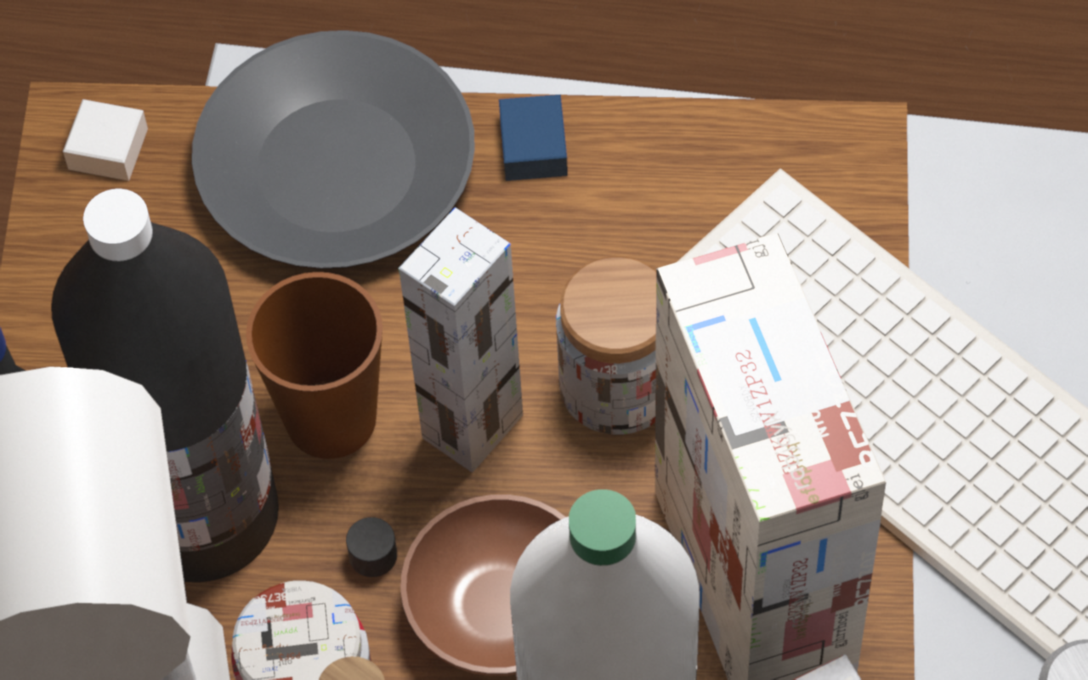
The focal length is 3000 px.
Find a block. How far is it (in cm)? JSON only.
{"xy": [533, 138], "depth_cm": 177.3}
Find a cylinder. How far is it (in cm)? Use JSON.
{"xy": [371, 546], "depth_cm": 164.4}
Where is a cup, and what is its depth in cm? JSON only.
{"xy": [320, 350], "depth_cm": 169.2}
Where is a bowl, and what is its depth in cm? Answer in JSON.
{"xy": [471, 579], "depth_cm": 165.1}
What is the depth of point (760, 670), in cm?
155.4
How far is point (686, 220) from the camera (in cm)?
176.7
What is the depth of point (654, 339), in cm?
161.9
